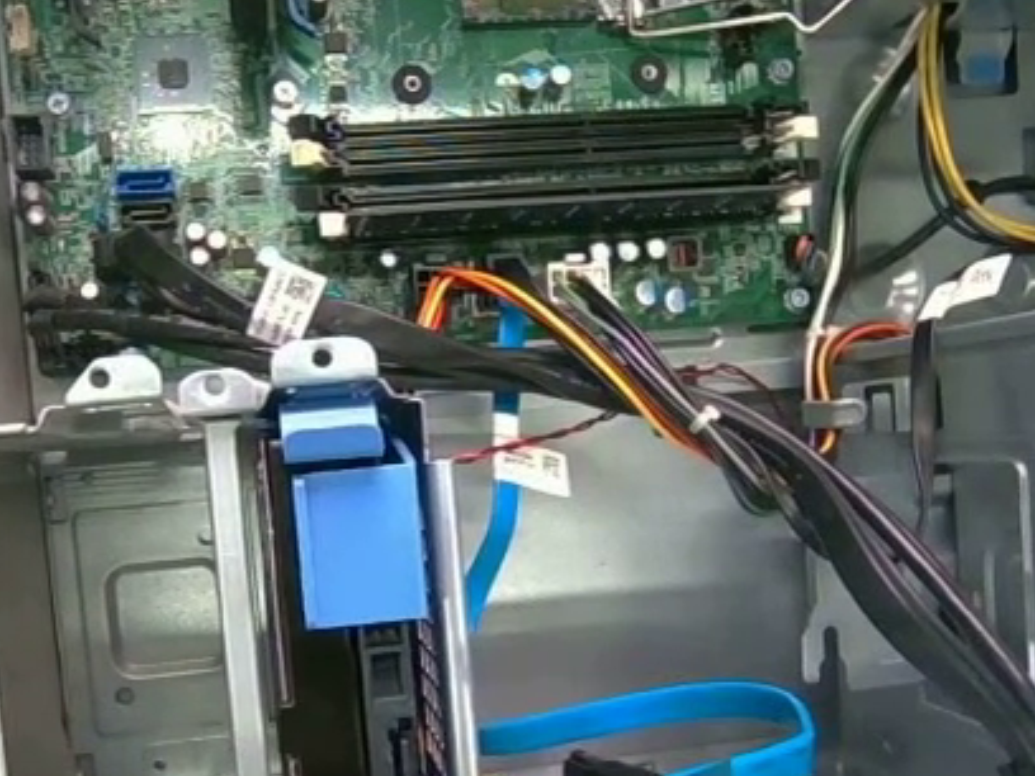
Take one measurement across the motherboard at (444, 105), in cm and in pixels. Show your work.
Physical size ≈ 23.8 cm
Endpoints: (8, 105), (800, 105)
Size in pixels = 800 − 8 = 792 px
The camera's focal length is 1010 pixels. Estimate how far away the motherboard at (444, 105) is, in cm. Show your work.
Depth = focal length × physical size / size in pixels = 1010 × 23.8 / 792 = 30.4 cm
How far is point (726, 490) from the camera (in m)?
0.343
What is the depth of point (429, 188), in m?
0.300
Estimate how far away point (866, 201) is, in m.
0.334
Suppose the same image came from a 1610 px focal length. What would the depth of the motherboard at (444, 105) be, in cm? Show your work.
Depth = focal length × physical size / size in pixels = 1610 × 23.8 / 792 = 48.4 cm
